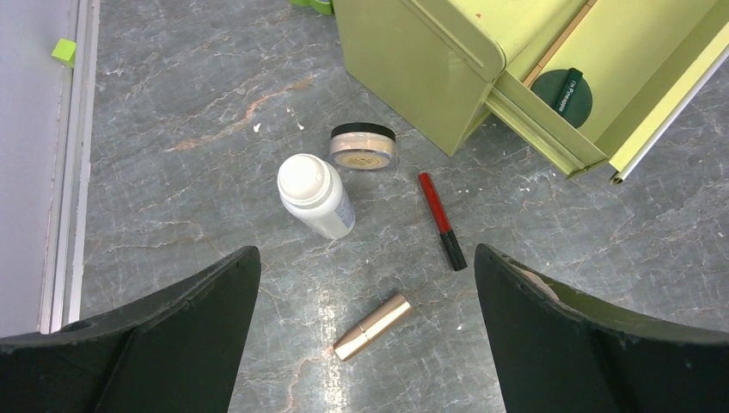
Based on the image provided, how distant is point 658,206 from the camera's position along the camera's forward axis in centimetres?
36.3

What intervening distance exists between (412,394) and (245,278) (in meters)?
0.27

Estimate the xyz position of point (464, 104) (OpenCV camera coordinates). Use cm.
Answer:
(7.1, -7.8, 28.1)

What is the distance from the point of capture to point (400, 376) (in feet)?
1.12

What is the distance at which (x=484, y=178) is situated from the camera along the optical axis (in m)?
0.38

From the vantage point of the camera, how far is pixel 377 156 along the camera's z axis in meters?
0.34

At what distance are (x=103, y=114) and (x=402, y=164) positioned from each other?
0.33m

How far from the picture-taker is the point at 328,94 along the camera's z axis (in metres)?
0.40

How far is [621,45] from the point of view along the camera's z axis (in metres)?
0.32

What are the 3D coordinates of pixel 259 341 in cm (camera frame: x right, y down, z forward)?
(-10.6, 12.7, 35.3)

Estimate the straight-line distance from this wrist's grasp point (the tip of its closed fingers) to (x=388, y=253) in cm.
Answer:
21.8

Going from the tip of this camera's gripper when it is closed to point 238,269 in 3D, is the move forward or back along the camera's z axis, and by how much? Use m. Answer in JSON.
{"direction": "back", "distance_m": 0.027}

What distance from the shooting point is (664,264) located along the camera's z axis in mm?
352

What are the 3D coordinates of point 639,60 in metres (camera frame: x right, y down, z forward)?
(0.229, -0.125, 0.313)

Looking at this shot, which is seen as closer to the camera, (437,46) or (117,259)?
(437,46)

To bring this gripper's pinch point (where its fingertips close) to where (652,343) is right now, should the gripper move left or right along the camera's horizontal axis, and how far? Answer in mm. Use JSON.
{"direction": "right", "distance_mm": 45}

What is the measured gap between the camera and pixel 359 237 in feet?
1.21

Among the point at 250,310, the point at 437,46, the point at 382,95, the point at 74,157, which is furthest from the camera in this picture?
the point at 74,157

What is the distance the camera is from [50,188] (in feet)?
1.43

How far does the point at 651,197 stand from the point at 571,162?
157mm

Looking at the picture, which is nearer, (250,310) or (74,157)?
(250,310)

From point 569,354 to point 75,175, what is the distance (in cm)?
50.6

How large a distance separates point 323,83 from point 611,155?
0.28m

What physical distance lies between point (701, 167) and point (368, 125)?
1.107 feet

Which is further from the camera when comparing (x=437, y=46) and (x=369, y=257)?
(x=369, y=257)

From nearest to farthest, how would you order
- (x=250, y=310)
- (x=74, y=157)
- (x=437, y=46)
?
(x=250, y=310) < (x=437, y=46) < (x=74, y=157)

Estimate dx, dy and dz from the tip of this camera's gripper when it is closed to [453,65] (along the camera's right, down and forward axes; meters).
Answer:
(0.058, -0.115, 0.103)
